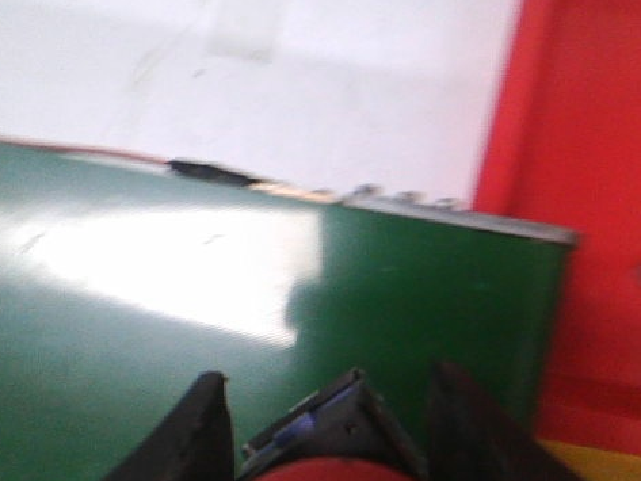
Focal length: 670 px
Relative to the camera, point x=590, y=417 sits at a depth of 0.25 metres.
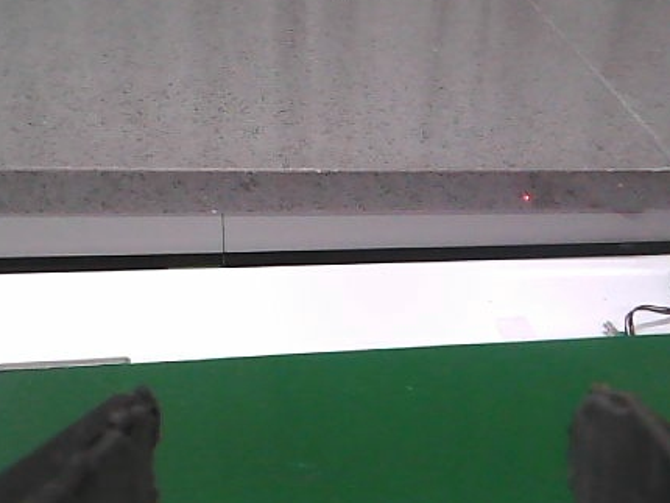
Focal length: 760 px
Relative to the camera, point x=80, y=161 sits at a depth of 0.58 metres.
